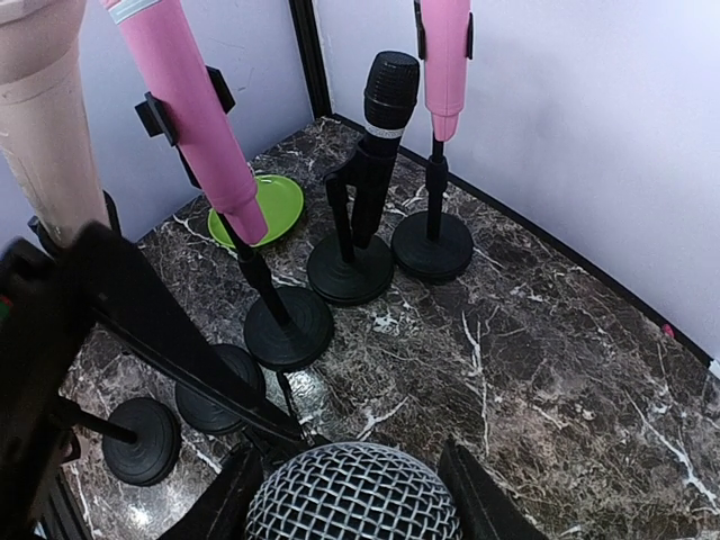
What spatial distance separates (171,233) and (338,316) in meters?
0.322

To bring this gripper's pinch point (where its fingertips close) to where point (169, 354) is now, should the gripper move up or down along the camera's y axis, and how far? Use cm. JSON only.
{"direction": "up", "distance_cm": 3.0}

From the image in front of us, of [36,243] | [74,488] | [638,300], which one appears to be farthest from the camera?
[36,243]

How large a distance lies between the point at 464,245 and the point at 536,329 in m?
0.140

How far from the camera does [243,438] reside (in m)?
0.384

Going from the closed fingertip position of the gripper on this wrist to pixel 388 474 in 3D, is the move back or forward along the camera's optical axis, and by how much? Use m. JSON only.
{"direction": "back", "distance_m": 0.020}

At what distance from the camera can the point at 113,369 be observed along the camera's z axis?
44.9cm

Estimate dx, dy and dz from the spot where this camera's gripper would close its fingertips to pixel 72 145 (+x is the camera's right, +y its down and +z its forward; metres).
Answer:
(-0.095, -0.095, 0.010)

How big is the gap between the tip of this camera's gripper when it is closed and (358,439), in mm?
308

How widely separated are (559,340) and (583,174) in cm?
20.4

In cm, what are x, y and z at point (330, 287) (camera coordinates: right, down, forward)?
(-2.4, 2.0, 46.8)

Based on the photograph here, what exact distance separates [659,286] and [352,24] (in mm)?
603

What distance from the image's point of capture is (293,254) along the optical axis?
524 mm

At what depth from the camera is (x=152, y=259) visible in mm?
555

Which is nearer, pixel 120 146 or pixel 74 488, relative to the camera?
pixel 74 488

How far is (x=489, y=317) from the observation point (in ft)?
1.434

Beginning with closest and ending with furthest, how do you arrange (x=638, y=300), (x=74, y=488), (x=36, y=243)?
(x=74, y=488), (x=638, y=300), (x=36, y=243)

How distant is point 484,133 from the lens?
0.495 meters

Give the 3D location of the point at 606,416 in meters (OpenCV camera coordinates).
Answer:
(0.288, 0.163, 0.344)

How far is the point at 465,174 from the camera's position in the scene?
58.1 centimetres

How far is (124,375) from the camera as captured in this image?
443 millimetres

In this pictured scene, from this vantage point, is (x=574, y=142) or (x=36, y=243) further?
(x=36, y=243)

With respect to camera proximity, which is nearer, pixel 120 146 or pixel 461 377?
pixel 461 377

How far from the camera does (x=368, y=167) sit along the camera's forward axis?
346mm

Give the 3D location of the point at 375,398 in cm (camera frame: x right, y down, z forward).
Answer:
(2.8, 13.7, 39.9)

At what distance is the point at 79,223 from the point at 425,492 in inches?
6.33

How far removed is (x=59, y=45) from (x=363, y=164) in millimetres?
295
